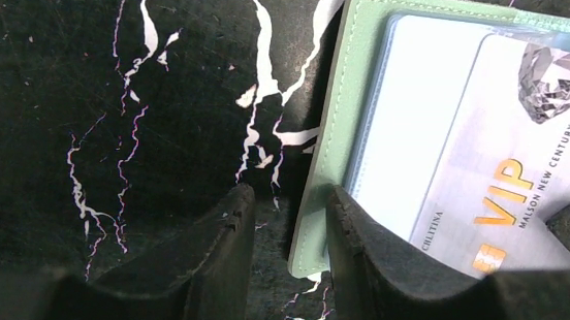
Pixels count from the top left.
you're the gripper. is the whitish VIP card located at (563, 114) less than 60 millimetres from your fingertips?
No.
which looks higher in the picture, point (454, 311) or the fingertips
The fingertips.
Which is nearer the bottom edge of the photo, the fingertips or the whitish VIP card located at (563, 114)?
The fingertips.
